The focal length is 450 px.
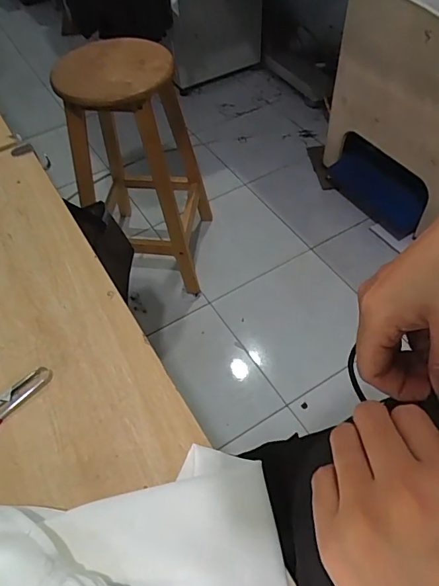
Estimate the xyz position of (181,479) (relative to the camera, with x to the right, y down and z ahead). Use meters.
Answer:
(-0.028, 0.139, 0.336)

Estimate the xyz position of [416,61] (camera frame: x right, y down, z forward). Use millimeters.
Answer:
(492, -577, 1125)

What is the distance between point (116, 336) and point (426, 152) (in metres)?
1.091

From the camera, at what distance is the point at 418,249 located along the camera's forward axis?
25.9cm

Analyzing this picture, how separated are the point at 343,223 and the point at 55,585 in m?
1.436

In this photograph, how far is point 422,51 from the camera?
1104 millimetres

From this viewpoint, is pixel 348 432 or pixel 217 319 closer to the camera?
pixel 348 432

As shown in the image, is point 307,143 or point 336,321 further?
point 307,143

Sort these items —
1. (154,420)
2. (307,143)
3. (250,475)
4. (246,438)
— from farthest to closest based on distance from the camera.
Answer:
(307,143)
(246,438)
(154,420)
(250,475)

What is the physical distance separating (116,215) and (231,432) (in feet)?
2.864

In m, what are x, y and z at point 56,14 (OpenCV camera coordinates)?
(-0.776, -1.324, 2.147)

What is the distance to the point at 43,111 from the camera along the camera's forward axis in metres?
1.957

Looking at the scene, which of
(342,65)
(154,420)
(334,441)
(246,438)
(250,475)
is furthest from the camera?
(342,65)

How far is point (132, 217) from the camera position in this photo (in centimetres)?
156.7

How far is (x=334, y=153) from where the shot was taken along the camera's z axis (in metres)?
1.549

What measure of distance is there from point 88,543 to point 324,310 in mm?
1162

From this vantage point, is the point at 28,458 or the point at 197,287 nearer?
the point at 28,458

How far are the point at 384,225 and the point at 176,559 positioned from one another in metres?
1.418

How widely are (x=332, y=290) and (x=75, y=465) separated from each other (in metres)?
1.154

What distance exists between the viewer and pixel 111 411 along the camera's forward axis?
1.260ft

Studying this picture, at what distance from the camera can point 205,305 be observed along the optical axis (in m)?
1.374

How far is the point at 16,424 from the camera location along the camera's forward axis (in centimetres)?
37.9

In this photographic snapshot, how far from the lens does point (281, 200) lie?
160.6 centimetres
